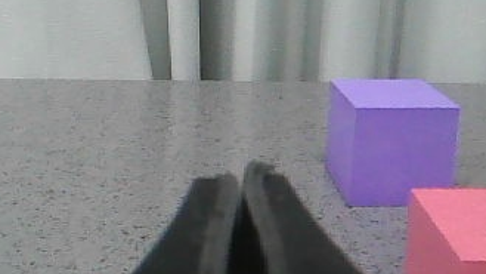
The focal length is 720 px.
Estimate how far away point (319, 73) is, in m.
0.699
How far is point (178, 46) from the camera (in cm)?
67.1
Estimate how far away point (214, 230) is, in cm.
9.7
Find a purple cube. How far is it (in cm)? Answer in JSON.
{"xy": [392, 128], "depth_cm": 40.8}
